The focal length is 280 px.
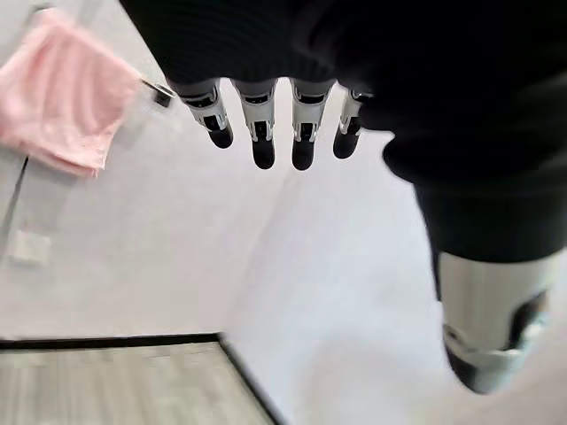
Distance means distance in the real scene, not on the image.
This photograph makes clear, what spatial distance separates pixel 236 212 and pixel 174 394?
0.708 metres

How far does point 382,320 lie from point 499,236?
2.600ft

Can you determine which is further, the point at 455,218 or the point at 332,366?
the point at 332,366

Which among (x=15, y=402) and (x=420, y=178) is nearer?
(x=420, y=178)

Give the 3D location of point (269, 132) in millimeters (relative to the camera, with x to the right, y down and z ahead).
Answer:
(-12, -59, 169)

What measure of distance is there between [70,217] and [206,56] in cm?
97.5

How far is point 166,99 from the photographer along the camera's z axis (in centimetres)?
85.6

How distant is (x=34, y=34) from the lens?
620mm

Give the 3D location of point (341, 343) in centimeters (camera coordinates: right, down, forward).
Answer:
(16.1, 35.7, 86.0)

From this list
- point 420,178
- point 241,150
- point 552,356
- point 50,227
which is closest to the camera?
point 420,178

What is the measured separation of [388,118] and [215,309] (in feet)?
4.299

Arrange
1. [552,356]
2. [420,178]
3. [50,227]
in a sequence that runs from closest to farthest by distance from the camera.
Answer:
[420,178] → [552,356] → [50,227]

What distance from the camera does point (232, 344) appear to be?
1166 mm

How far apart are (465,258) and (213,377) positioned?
1.277 metres

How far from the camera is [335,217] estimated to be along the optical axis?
1.019 meters

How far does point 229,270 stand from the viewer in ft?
4.064

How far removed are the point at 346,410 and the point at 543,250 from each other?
88.1 cm

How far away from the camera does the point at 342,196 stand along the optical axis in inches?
40.57

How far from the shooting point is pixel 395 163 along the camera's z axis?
3.48 inches

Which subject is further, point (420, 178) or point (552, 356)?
point (552, 356)

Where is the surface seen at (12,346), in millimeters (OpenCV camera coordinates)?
(-857, 365, 849)

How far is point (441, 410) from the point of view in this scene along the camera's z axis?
2.148 ft

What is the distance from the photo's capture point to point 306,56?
7.3 cm
